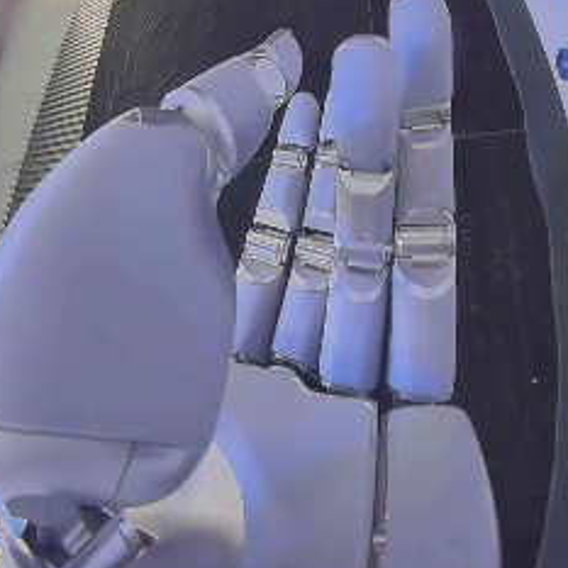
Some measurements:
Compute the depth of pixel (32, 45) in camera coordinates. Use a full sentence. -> From the lens, pixel (32, 45) is about 1.323 m away.
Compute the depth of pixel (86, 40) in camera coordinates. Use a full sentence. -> From the lens, pixel (86, 40) is about 1.020 m away.
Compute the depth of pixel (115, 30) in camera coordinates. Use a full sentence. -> From the lens, pixel (115, 30) is about 0.961 m away.
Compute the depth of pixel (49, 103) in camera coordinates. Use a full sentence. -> From the lens, pixel (49, 103) is about 1.036 m away.
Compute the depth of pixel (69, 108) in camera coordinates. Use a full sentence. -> From the lens, pixel (69, 108) is about 0.981 m away.
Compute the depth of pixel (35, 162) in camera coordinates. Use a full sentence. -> From the lens, pixel (35, 162) is about 1.000 m away.
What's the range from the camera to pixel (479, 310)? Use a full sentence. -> The camera is separated from pixel (479, 310) by 0.679 m.
